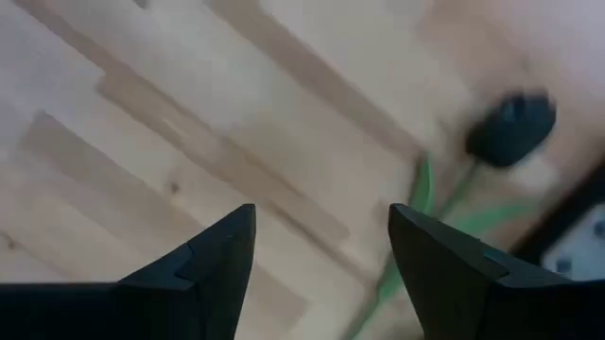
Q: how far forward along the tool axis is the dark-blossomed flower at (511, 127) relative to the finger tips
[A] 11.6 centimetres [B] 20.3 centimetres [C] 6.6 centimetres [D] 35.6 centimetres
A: [C] 6.6 centimetres
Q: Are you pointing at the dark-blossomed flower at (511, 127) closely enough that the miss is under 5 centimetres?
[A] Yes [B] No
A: [B] No
